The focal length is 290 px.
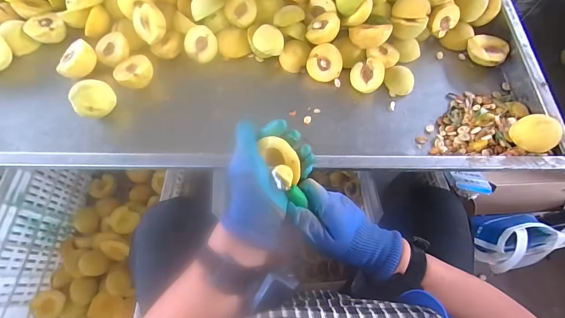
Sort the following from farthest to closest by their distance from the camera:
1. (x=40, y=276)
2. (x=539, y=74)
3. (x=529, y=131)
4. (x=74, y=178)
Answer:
(x=74, y=178) > (x=40, y=276) > (x=539, y=74) > (x=529, y=131)

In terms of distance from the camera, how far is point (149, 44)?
57.9cm

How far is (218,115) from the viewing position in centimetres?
60.9

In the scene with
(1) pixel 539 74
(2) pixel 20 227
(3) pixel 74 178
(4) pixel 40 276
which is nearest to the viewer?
(1) pixel 539 74

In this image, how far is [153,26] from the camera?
0.560 metres

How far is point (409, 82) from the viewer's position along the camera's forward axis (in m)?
0.573

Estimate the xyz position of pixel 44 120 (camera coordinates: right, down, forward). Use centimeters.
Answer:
(-44.5, -7.2, 53.8)

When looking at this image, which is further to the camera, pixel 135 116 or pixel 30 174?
pixel 30 174

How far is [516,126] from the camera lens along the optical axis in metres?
0.501

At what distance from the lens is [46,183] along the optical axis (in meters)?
0.720

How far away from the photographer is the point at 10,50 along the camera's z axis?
57.8cm

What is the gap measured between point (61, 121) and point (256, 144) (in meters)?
0.429

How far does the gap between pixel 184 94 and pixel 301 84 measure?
240 millimetres

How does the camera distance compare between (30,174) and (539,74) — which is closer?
(539,74)

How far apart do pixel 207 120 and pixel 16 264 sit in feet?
1.800

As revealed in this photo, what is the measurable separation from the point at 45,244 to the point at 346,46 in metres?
0.864

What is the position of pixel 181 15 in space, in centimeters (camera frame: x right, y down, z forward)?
(-20.5, -29.2, 58.6)

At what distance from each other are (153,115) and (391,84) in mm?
478

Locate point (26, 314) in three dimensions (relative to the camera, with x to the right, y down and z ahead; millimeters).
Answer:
(-609, 370, 686)

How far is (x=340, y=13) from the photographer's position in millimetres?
560

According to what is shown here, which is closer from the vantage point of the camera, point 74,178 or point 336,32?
point 336,32

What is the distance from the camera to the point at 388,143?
54.2 cm

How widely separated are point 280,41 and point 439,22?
329 millimetres
